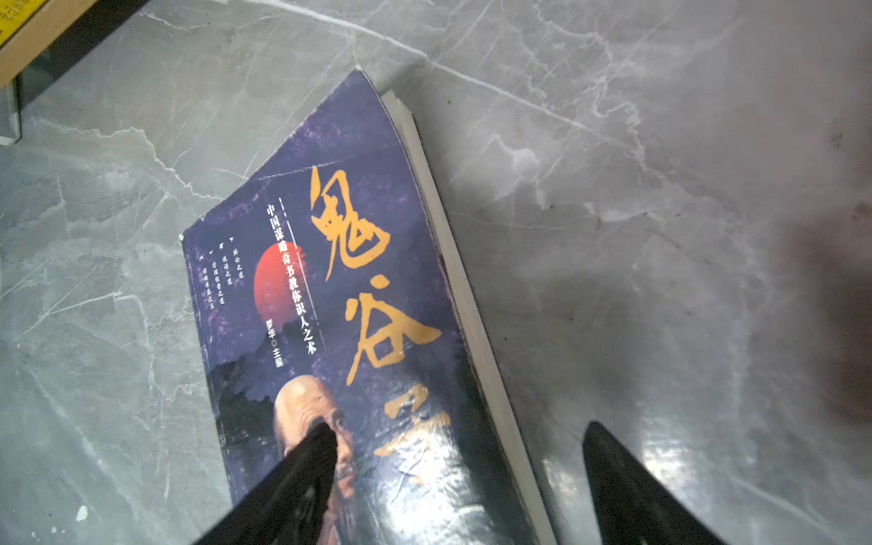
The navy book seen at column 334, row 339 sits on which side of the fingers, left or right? Relative to the end effector, the navy book seen at column 334, row 339 falls on the left.
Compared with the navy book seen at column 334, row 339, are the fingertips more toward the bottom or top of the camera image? The fingertips are nearer the bottom of the camera image than the navy book seen at column 334, row 339.
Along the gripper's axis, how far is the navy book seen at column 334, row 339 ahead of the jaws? Projected onto the approach axis, the distance from the fingertips to the navy book seen at column 334, row 339 comes to 0.043 meters.
